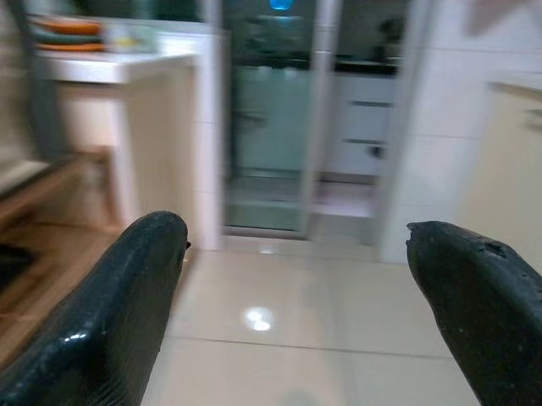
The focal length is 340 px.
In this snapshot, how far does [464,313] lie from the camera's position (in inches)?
3.01

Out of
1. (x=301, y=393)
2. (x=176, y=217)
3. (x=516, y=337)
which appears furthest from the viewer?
(x=301, y=393)

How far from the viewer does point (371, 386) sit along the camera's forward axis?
879 millimetres

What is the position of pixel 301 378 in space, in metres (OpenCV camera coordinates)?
(0.081, 0.474, 0.906)

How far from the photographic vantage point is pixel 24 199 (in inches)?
21.26

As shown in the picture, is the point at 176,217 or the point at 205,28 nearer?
the point at 176,217

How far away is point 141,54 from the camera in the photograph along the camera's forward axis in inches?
38.23

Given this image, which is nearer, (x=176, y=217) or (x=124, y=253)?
(x=124, y=253)

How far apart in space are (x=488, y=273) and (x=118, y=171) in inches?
32.53

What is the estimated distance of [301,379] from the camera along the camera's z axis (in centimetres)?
90.6

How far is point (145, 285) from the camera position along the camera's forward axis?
0.071m

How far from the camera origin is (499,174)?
96.2cm

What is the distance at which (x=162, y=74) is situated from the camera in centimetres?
87.5

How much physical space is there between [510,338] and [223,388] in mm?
954

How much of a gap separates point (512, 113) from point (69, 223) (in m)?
1.172

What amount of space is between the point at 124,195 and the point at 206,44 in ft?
1.846

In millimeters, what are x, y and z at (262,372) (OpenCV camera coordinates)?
(-23, 466, 922)

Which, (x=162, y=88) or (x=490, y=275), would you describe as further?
(x=162, y=88)

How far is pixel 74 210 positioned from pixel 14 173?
0.983 feet

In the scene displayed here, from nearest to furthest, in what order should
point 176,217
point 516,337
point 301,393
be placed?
point 516,337 → point 176,217 → point 301,393

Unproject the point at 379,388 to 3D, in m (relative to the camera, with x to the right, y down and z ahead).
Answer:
(0.276, 0.483, 0.873)

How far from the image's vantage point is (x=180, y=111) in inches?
39.97

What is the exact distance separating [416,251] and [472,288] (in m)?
0.023
